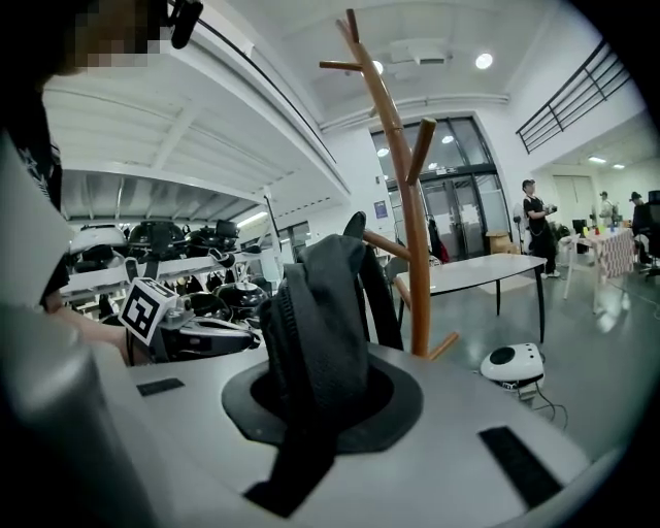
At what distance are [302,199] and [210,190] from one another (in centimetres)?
357.3

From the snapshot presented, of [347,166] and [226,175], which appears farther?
[347,166]

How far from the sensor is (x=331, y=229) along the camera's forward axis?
4.55m

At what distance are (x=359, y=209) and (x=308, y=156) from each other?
2.59 m

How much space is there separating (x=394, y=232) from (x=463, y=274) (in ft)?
10.78

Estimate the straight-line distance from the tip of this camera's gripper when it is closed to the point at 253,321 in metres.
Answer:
0.91

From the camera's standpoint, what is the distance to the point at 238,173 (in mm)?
2183

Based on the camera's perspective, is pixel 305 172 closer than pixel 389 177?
Yes

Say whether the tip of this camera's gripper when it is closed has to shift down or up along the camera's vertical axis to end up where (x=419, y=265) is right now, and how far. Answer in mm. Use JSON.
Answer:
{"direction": "up", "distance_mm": 47}

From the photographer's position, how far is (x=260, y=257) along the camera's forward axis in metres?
1.01

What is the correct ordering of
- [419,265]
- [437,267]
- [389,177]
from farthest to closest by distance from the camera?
[389,177], [437,267], [419,265]

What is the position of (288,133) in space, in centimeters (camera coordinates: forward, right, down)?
(146.1, -48.1, -147.1)

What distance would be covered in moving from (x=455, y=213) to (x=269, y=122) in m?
4.73

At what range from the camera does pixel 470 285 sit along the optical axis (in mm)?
731

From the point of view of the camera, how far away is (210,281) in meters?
1.18

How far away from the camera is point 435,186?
3.66 m

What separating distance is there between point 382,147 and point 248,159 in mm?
4060

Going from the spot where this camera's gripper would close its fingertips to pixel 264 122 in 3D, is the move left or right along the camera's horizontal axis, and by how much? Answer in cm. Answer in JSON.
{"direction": "left", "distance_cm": 62.7}

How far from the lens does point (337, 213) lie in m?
4.46

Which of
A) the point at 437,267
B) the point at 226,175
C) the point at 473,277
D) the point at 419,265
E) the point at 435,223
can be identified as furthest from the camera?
the point at 435,223

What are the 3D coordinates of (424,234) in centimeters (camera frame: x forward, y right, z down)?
(20.8, 13.9, -4.0)

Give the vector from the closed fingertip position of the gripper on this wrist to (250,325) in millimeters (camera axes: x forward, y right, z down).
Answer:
(709, -462, 322)

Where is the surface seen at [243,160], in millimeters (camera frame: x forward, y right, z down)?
(1917, -1292, -1516)

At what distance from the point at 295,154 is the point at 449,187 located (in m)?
4.23

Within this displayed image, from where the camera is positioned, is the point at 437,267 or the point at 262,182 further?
the point at 262,182

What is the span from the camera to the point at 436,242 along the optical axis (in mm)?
3452

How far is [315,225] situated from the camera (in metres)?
4.72
